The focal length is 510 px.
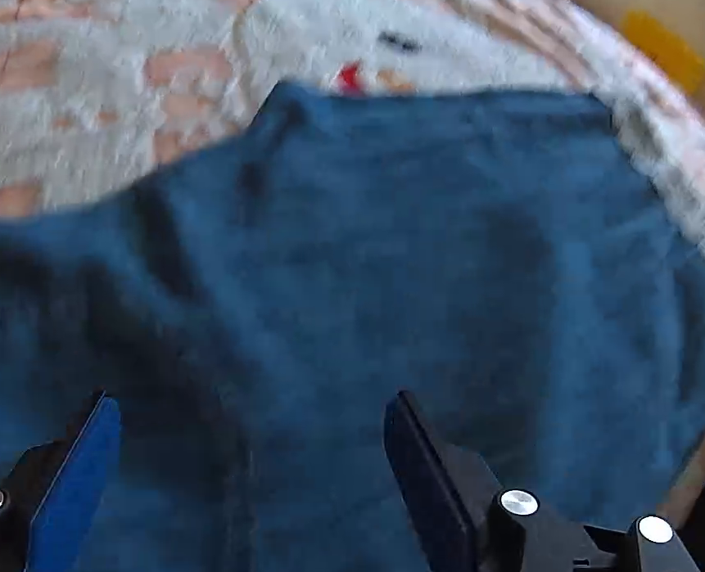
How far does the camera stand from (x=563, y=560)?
0.211ft

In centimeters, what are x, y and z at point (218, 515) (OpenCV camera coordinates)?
(-3.2, 5.9, 11.5)

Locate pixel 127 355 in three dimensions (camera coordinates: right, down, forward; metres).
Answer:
(-0.060, 0.019, 0.125)

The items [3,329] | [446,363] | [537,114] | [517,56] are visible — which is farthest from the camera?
[517,56]

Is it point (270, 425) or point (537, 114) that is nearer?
point (270, 425)

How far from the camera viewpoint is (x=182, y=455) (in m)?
0.120

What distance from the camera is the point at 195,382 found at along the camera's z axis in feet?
0.430

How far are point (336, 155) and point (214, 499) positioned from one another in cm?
13.1

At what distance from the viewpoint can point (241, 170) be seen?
171 millimetres

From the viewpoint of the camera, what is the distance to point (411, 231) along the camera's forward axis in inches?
7.33

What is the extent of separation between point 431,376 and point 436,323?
19 mm

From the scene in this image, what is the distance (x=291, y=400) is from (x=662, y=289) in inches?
8.06

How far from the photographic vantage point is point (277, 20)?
0.285m

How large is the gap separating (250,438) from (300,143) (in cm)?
11.1

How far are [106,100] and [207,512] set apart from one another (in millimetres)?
184

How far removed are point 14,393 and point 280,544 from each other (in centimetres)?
8.0

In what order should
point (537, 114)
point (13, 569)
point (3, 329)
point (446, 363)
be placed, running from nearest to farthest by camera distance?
point (13, 569) → point (3, 329) → point (446, 363) → point (537, 114)

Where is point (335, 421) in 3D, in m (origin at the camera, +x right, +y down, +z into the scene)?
(-0.004, 0.039, 0.143)

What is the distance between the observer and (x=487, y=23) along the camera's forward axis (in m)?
0.388

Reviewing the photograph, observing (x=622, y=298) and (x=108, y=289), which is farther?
(x=622, y=298)

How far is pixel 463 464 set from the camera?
8.9 cm

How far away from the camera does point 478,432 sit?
15.3 cm

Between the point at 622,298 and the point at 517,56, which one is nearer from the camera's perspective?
the point at 622,298
